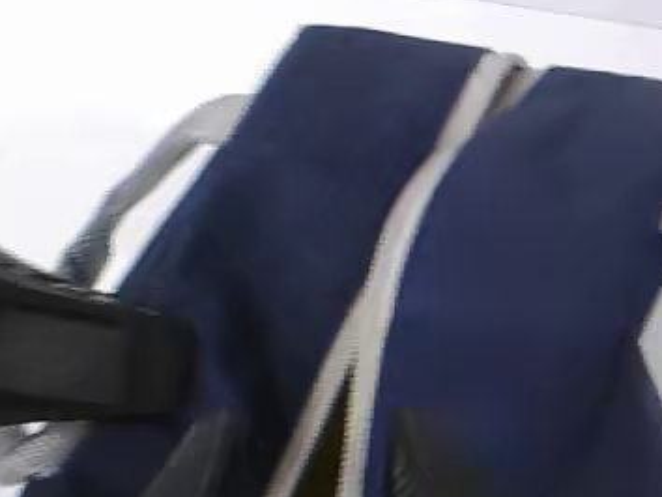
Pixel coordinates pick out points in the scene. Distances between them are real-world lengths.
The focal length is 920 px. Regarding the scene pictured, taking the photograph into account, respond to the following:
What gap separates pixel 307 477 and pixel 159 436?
34 millimetres

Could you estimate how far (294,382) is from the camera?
0.673 feet

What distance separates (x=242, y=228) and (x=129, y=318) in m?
0.034

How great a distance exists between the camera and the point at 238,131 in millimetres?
223

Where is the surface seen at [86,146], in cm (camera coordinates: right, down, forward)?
(-15.7, -6.5, 59.2)

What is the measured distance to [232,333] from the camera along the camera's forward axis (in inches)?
8.14

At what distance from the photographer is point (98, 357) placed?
0.195 m

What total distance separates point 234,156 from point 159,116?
1.278 ft

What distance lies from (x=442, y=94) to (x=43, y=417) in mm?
117

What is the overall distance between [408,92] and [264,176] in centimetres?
4.0

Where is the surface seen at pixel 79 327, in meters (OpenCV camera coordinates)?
(-0.054, 0.017, 0.195)

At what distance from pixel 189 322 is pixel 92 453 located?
1.39 inches

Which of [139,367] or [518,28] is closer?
[139,367]

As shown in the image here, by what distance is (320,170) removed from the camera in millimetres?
216

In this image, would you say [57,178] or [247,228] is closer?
[247,228]

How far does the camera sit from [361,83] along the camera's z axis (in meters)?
0.228

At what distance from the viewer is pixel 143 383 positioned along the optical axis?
0.646 feet

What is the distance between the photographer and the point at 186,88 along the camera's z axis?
1.985 feet

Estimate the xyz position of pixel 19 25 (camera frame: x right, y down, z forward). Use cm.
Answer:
(-23.4, -16.8, 69.8)

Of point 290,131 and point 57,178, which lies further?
point 57,178

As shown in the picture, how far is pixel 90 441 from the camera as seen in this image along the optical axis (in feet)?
0.653
